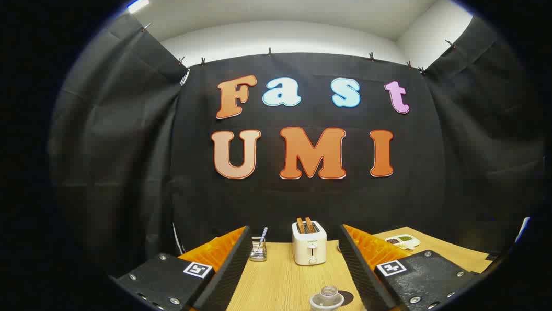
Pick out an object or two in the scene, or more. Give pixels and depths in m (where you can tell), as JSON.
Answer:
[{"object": "wooden table", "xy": [281, 291]}, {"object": "white toaster", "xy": [309, 243], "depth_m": 0.482}, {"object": "white dish", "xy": [402, 241], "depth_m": 0.519}, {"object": "small clear bottle", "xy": [324, 307]}, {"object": "dark round coaster", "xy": [346, 297]}]

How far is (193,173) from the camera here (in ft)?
2.881

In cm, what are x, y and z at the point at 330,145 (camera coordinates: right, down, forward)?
(27.7, -5.8, 84.8)

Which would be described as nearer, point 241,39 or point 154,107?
point 154,107

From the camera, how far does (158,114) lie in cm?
83.1

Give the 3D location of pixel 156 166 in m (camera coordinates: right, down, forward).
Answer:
(-0.675, 0.069, 0.785)

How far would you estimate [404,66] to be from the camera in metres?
0.968

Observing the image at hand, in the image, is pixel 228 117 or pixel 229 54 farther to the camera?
pixel 229 54

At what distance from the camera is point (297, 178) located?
0.831 metres

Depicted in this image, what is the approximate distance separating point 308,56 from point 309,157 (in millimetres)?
820

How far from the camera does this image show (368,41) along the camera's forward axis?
1.153m

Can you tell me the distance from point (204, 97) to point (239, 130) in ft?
1.253

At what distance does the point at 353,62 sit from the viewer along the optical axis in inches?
38.14

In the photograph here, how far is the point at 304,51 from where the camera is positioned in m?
1.113

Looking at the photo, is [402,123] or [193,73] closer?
[402,123]

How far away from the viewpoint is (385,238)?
628 millimetres

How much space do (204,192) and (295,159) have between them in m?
0.533

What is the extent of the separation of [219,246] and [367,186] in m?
0.881
